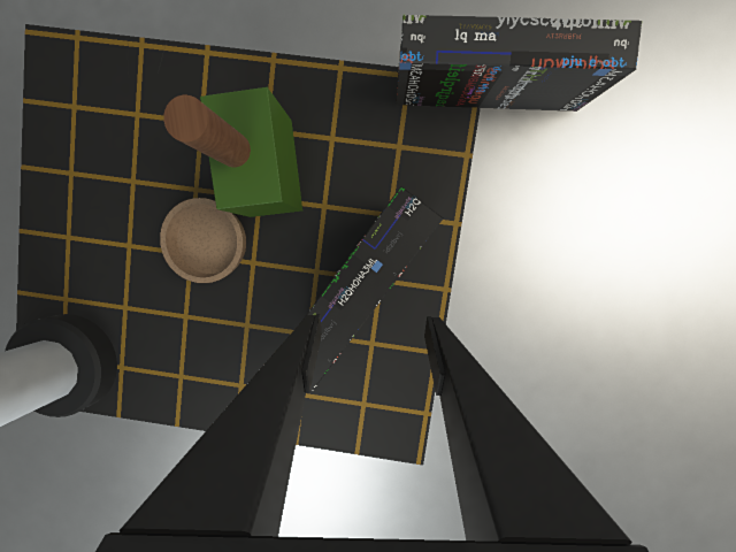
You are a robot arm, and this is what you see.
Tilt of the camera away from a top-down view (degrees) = 6
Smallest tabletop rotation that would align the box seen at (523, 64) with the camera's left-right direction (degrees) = 3
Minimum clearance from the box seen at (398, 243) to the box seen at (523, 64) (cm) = 8.0
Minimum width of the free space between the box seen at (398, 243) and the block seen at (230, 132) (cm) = 6.1
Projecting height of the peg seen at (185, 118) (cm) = 5.4
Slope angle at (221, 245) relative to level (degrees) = 0
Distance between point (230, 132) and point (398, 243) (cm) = 11.9
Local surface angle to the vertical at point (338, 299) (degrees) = 90
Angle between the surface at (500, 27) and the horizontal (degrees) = 0
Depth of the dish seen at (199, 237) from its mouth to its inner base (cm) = 1.2
